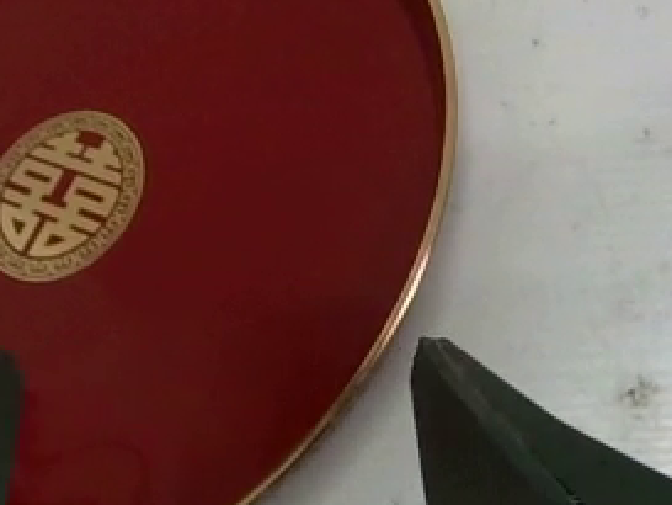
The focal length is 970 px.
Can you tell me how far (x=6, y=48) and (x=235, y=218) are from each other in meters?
0.145

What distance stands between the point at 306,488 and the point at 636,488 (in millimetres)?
199

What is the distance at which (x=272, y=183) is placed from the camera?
32.2cm

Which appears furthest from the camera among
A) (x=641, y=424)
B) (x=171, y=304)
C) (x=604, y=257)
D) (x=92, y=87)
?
(x=92, y=87)

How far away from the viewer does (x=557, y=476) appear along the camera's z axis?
0.303 feet

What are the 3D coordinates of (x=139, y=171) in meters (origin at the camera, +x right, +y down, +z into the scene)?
(-0.071, -0.029, 0.342)

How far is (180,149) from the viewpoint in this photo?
340 millimetres

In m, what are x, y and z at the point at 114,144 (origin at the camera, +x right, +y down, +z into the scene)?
(-0.082, -0.040, 0.350)

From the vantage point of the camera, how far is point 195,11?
1.203ft

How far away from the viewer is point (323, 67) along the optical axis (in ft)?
1.102

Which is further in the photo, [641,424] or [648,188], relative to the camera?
[648,188]

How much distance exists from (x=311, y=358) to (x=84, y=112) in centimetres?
14.1

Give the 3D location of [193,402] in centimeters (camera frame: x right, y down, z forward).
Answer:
(-4.4, 4.6, 29.7)

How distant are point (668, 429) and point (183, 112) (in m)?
0.192

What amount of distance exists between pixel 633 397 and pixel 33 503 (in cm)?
18.2

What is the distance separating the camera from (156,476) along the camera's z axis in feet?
0.950

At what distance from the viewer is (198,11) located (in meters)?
0.366

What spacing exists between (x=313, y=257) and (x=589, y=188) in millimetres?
85

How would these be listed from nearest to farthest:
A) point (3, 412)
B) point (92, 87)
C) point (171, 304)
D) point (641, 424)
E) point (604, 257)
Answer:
1. point (3, 412)
2. point (641, 424)
3. point (604, 257)
4. point (171, 304)
5. point (92, 87)

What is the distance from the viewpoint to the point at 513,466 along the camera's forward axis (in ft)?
0.314

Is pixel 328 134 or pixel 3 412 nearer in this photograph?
pixel 3 412

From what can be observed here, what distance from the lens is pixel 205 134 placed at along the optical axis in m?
0.339

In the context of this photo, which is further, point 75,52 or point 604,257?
point 75,52
